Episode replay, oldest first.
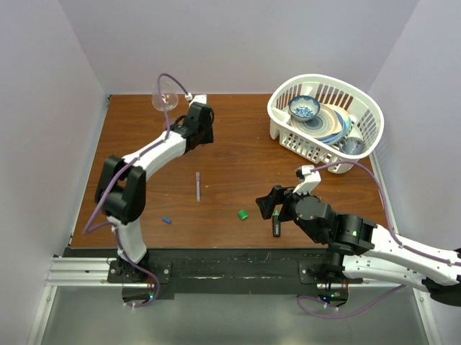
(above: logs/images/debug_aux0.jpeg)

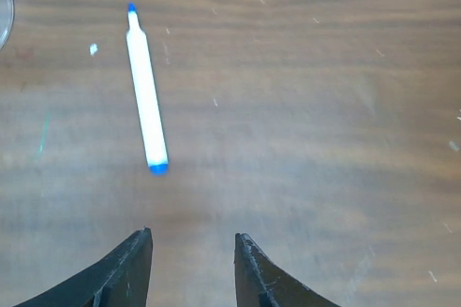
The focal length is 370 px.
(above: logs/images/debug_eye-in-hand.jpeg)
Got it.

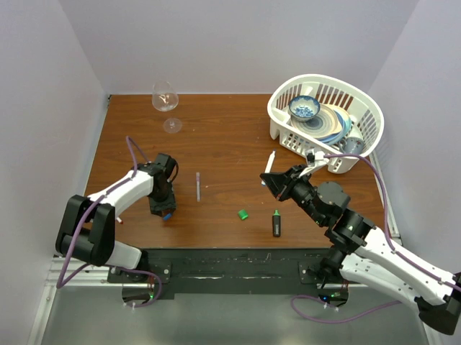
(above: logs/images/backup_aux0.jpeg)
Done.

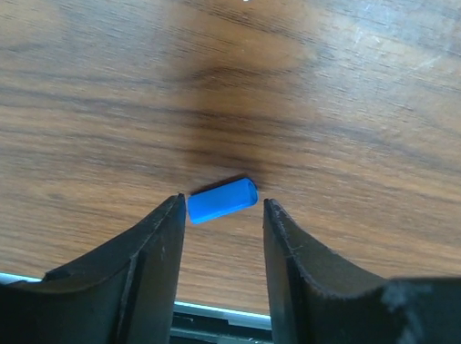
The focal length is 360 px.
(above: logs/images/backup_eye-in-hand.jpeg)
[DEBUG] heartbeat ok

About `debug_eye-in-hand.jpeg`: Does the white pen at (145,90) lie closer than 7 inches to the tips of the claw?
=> yes
